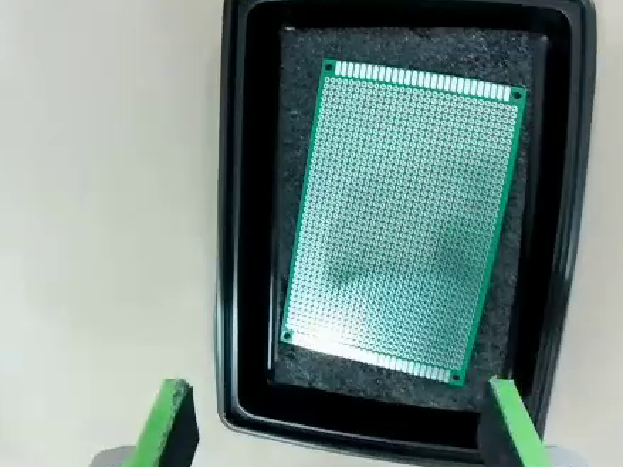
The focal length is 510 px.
* **Distance (the PCB located at (410, 223), the surface at (349, 105)) (millimetres):** 53
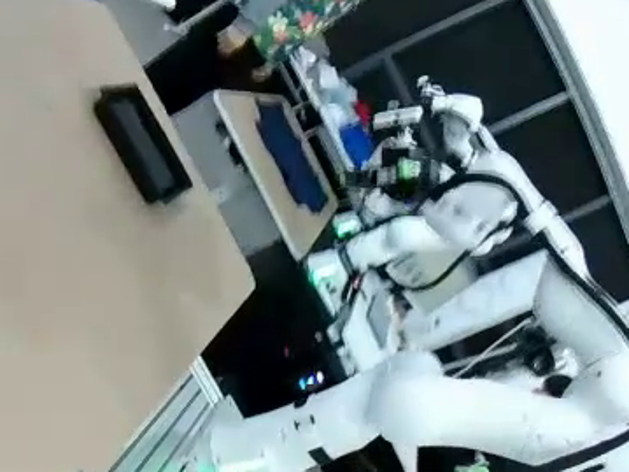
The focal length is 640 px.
* **Distance (the tray located at (142, 148), the surface at (169, 258)) (millimetres):** 177
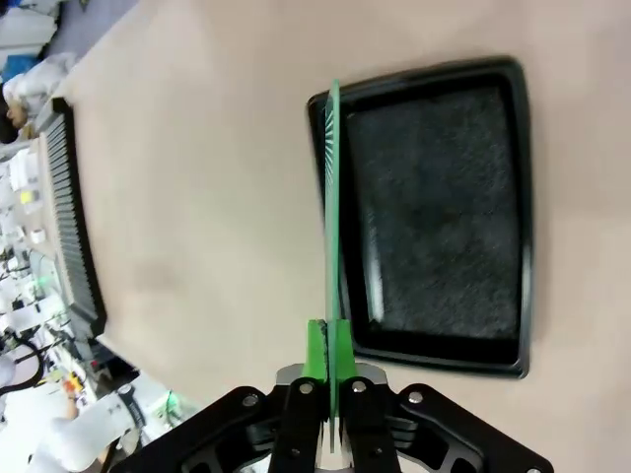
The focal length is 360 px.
* **Distance (the surface at (144, 29), the surface at (489, 125)) (millimetres):** 425
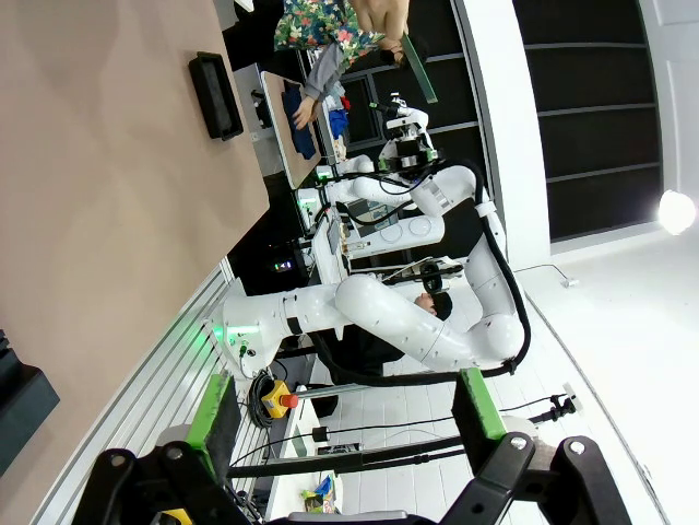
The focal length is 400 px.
* **Distance (the dark panels located at (590, 111), the flaring lamp located at (676, 211)) (millimetres):** 2799
